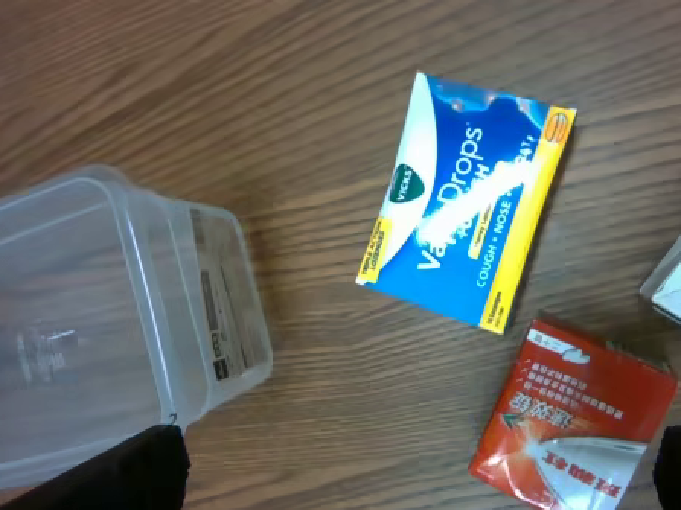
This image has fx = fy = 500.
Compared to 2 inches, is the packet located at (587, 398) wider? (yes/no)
Yes

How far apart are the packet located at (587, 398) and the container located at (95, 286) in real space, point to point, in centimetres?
That's roughly 33.1 centimetres.

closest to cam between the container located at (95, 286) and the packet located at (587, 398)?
Going with the packet.

